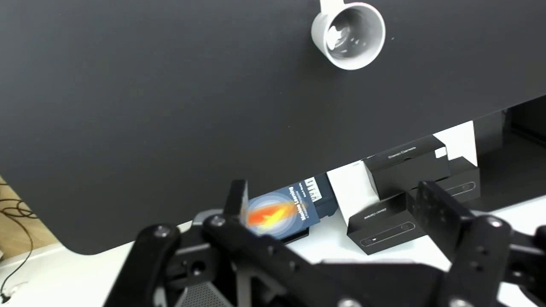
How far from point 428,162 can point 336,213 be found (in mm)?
385

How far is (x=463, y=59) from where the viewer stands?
58.4 centimetres

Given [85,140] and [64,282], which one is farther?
[64,282]

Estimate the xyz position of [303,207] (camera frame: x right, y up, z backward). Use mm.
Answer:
(93, -166, -999)

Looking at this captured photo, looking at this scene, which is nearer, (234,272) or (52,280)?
(234,272)

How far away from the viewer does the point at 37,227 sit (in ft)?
5.078

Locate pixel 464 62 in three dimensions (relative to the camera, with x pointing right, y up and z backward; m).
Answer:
(0.356, 0.174, -0.586)

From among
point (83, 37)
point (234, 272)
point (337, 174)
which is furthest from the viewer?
point (337, 174)

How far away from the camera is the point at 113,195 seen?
0.644 m

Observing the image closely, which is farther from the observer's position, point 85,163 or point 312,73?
point 85,163

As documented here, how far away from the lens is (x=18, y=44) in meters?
0.504

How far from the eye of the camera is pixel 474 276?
0.080 metres

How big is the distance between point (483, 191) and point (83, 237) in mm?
1098

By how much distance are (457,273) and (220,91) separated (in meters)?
0.529

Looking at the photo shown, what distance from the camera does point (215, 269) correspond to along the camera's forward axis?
11.7 centimetres

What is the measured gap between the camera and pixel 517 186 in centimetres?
95.7

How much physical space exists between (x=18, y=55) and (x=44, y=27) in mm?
67

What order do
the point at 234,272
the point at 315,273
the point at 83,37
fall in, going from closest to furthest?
1. the point at 315,273
2. the point at 234,272
3. the point at 83,37

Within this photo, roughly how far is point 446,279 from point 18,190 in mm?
771

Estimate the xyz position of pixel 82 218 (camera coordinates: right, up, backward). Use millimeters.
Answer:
(-404, -134, -661)

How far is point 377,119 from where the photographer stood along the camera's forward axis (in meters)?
0.622

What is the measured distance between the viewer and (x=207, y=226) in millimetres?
113

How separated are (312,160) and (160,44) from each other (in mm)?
356
